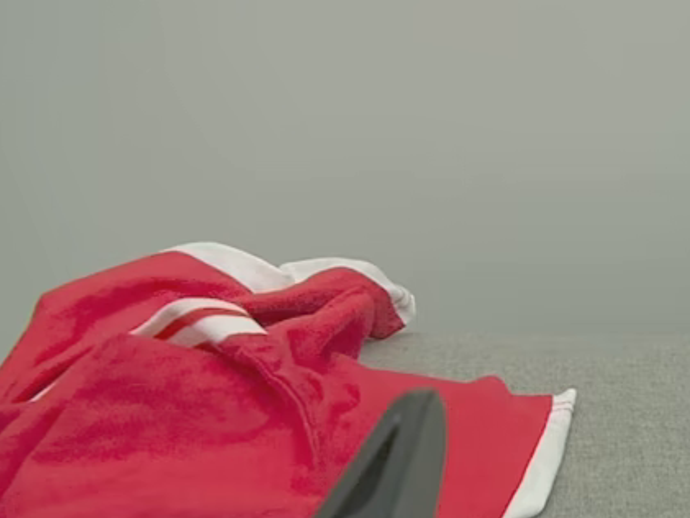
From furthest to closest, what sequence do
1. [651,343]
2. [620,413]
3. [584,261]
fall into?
[584,261], [651,343], [620,413]

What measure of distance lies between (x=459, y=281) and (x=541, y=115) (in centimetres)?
18.3

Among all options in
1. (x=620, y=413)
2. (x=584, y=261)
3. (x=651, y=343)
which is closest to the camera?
(x=620, y=413)

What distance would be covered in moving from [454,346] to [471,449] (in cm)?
14.4

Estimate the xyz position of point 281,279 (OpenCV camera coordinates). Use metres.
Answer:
(-0.031, 0.012, 0.449)

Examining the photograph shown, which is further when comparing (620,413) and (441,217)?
(441,217)

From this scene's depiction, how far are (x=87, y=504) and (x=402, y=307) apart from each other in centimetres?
27.0

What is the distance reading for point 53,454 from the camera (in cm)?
24.0

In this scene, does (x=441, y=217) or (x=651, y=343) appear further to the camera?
(x=441, y=217)

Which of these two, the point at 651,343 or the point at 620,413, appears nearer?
the point at 620,413

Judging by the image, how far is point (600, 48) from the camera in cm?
67.7

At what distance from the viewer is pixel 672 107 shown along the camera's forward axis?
2.219 ft

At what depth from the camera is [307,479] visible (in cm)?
23.2

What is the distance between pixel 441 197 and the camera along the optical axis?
77.2cm

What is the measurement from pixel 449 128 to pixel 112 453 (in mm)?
554

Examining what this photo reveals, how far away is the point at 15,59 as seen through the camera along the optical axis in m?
0.833

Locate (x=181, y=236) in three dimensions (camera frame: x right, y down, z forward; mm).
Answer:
(-146, -17, 856)

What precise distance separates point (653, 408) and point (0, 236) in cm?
73.7

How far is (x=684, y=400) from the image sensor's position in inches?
13.39

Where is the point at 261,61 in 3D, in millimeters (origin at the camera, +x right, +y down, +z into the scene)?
(-65, -167, 772)

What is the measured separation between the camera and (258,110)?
789 millimetres

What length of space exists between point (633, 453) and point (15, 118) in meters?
0.704

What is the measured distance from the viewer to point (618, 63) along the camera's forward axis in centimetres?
67.8
